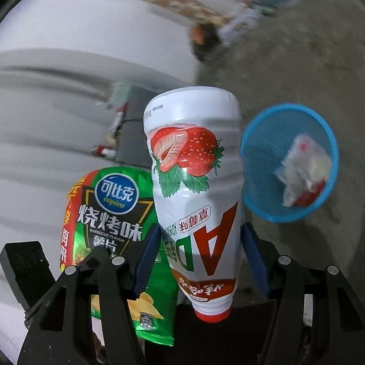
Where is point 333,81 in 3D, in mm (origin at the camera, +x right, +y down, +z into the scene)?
(496, -353, 335)

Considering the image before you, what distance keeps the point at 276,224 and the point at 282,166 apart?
0.21m

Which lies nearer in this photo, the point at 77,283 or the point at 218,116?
the point at 77,283

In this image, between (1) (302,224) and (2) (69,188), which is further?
(2) (69,188)

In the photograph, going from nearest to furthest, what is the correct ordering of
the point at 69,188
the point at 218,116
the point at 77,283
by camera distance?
the point at 77,283, the point at 218,116, the point at 69,188

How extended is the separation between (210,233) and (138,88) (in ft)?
4.28

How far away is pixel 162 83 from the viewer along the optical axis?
46.78 inches

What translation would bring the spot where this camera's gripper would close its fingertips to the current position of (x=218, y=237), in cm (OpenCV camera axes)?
(0.4, -0.6, -3.1)

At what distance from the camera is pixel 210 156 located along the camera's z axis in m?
0.09

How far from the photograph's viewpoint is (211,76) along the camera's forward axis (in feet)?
3.22

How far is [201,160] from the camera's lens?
0.09 m

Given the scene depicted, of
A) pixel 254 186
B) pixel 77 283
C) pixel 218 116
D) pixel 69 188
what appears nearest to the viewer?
pixel 77 283

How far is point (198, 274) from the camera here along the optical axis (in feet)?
0.33

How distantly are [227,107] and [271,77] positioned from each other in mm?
727

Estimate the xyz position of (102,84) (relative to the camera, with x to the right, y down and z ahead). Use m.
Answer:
(-0.700, -0.814, 1.187)

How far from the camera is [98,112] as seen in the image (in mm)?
1248

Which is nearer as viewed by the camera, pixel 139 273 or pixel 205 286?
pixel 139 273

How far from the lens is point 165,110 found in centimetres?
9.7

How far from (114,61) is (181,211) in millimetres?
1287

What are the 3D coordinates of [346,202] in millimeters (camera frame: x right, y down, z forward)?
(458, 56, 318)

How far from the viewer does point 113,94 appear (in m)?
1.10

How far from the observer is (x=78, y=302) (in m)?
0.05

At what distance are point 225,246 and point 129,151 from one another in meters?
1.15

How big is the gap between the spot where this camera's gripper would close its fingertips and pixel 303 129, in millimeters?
388

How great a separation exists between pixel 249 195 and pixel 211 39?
992 millimetres

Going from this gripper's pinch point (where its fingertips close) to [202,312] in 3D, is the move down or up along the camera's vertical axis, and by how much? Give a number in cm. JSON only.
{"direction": "down", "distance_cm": 7.0}

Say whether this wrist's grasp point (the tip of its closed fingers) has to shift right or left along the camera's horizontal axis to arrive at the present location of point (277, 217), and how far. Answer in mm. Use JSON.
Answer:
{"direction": "right", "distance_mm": 185}
